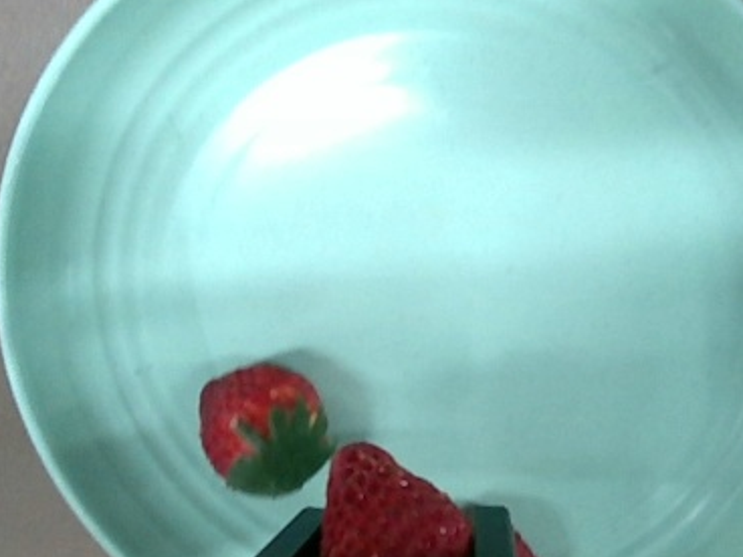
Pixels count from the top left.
If the robot picked up the red strawberry near (267, 440), which horizontal direction would it need to carry it to reach the plate near (425, 134)?
right

To put the red strawberry near (267, 440) at the plate near (425, 134), which way in the frame must it move? Answer with up or down.
up

From what you can see, is the red strawberry near (267, 440) too wide to fit between fingers opened to 0.5 inches? (yes/no)
yes

